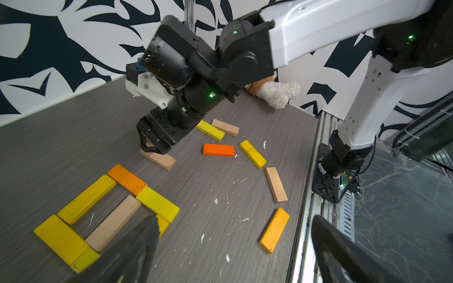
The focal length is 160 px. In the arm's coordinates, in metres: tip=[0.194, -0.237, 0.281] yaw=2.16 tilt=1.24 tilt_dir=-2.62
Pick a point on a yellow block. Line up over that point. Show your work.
Yellow block: pixel (76, 208)
Going straight down, the gripper lands at: (202, 273)
Error right in the image: about -0.245 m
Error up in the image: about 0.082 m
Image right, in the arm's axes = (cos(yaw), sin(yaw)) = (cos(2.16), sin(2.16)) = (-0.556, 0.831)
Image up, in the arm's axes = (-sin(yaw), cos(yaw)) = (-0.831, -0.556)
Move = error right * image right + error up * image up = -0.245 * (-0.556, 0.831) + 0.082 * (-0.831, -0.556) = (0.068, -0.249) m
Target = tip + move = (0.194, -0.237) + (0.068, -0.249) = (0.262, -0.486) m
Length of the move = sqrt(0.068^2 + (-0.249)^2) = 0.258 m
Lined up before the move (within 0.02 m)? 0.258 >= 0.02, so no
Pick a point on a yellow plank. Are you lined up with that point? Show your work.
Yellow plank: pixel (258, 160)
Going straight down, the gripper lands at: (202, 273)
Error right in the image: about 0.132 m
Error up in the image: about 0.239 m
Image right, in the arm's axes = (cos(yaw), sin(yaw)) = (cos(2.16), sin(2.16)) = (-0.556, 0.831)
Image up, in the arm's axes = (-sin(yaw), cos(yaw)) = (-0.831, -0.556)
Move = error right * image right + error up * image up = 0.132 * (-0.556, 0.831) + 0.239 * (-0.831, -0.556) = (-0.272, -0.023) m
Target = tip + move = (0.194, -0.237) + (-0.272, -0.023) = (-0.078, -0.260) m
Length of the move = sqrt((-0.272)^2 + (-0.023)^2) = 0.273 m
Lined up (within 0.02 m)? 0.273 >= 0.02, so no
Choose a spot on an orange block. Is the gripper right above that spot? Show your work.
Orange block: pixel (118, 173)
Going straight down, the gripper lands at: (202, 273)
Error right in the image: about -0.206 m
Error up in the image: about 0.157 m
Image right, in the arm's axes = (cos(yaw), sin(yaw)) = (cos(2.16), sin(2.16)) = (-0.556, 0.831)
Image up, in the arm's axes = (-sin(yaw), cos(yaw)) = (-0.831, -0.556)
Move = error right * image right + error up * image up = -0.206 * (-0.556, 0.831) + 0.157 * (-0.831, -0.556) = (-0.016, -0.258) m
Target = tip + move = (0.194, -0.237) + (-0.016, -0.258) = (0.178, -0.495) m
Length of the move = sqrt((-0.016)^2 + (-0.258)^2) = 0.258 m
Lined up (within 0.02 m)? 0.258 >= 0.02, so no
